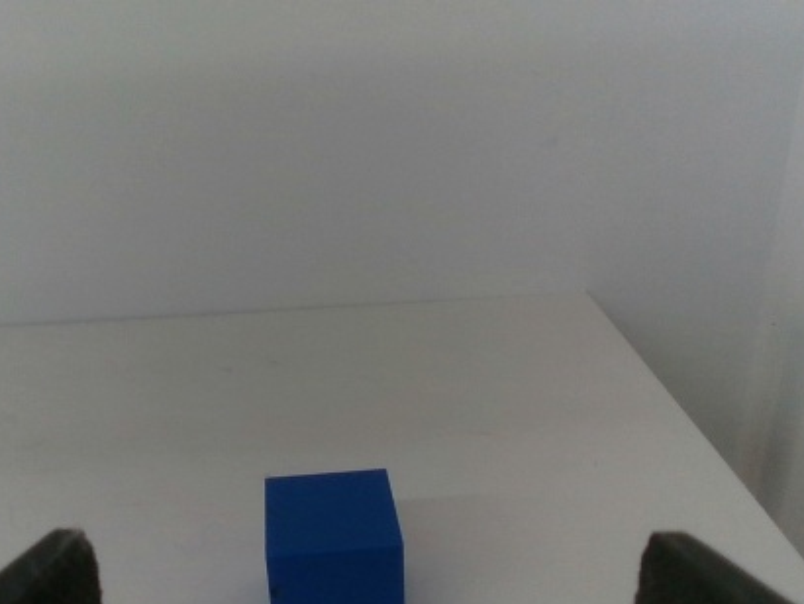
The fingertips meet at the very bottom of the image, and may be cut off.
Q1. What about the blue cube at pixel (334,559), within 12 cm of the jaw tips? (Y/N)
A1. N

